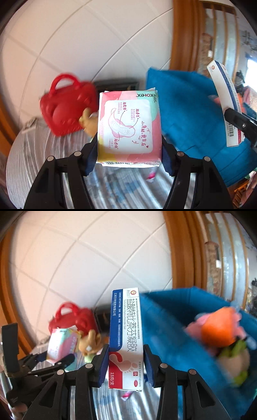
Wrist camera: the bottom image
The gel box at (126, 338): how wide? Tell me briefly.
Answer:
About 0.037 m.
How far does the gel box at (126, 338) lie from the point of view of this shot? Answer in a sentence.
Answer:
It's roughly 0.109 m from the lens.
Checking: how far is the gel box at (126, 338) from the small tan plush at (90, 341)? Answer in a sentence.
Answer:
It's about 0.358 m.
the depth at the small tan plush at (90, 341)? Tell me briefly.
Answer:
Maybe 0.419 m.
